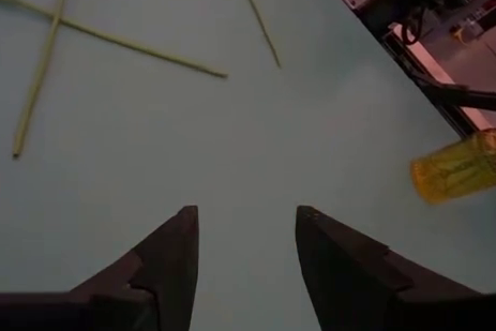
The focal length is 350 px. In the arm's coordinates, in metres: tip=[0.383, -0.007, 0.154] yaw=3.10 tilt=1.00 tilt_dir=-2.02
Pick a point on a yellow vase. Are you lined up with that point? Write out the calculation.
Yellow vase: at (467, 162)
Where the gripper would land if it went straight down: (108, 296)
Gap right in the picture ≈ 0.370 m
Gap up in the picture ≈ 0.169 m
Picture right, in the arm's axes = (cos(yaw), sin(yaw)) = (cos(3.10), sin(3.10)) = (-0.999, 0.042)
Picture up, in the arm's axes = (-sin(yaw), cos(yaw)) = (-0.042, -0.999)
Move = gap right × picture right + gap up × picture up = 0.370 × (-0.999, 0.042) + 0.169 × (-0.042, -0.999) = (-0.377, -0.153) m
Target = tip + move = (0.383, -0.007) + (-0.377, -0.153) = (0.006, -0.160) m
Distance to move = √((-0.377)² + (-0.153)²) = 0.407 m
Lined up (within 0.02 m)? 0.407 ≥ 0.02, so no
